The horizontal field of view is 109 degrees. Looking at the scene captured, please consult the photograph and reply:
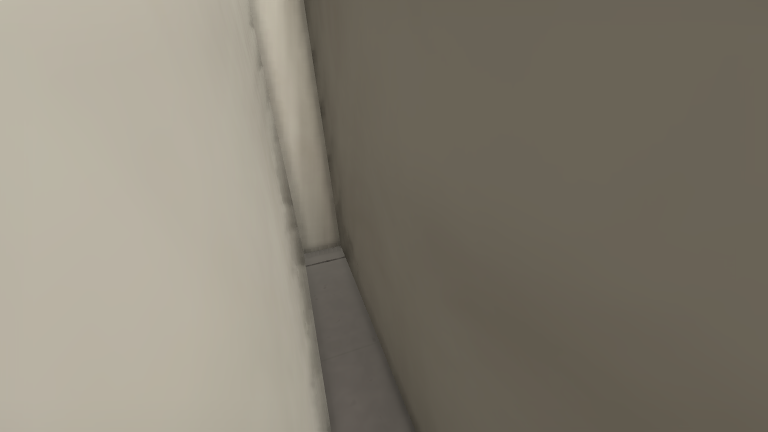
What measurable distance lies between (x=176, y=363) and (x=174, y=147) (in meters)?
0.060

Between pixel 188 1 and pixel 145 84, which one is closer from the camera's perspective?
pixel 145 84

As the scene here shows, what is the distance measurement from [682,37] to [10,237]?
164 mm

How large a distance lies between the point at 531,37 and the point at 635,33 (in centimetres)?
5.0

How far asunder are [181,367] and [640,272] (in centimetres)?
16.2

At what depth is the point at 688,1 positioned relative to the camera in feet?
0.287

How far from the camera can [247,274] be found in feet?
0.462

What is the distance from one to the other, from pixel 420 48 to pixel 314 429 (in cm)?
38.9

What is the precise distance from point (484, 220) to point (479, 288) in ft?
0.206

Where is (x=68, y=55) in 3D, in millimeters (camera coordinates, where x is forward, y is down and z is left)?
(48, -28, 54)

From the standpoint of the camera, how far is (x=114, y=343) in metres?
0.045

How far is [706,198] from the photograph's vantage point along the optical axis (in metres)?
0.092

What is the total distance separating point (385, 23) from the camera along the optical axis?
12.22 inches

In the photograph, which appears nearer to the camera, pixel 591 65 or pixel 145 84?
pixel 145 84

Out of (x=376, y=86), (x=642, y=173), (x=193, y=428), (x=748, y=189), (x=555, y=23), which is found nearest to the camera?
(x=193, y=428)

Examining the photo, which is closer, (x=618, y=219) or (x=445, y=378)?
(x=618, y=219)

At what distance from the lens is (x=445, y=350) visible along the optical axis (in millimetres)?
330

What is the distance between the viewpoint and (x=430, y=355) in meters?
0.384

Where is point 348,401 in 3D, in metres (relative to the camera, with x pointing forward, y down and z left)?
(0.618, 0.413, 0.079)

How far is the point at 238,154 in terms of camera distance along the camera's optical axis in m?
0.182

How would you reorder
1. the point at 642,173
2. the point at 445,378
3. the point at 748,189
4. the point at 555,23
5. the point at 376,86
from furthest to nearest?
1. the point at 376,86
2. the point at 445,378
3. the point at 555,23
4. the point at 642,173
5. the point at 748,189

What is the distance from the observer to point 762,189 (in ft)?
0.265

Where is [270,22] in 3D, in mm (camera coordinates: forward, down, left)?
(852, -594, 348)
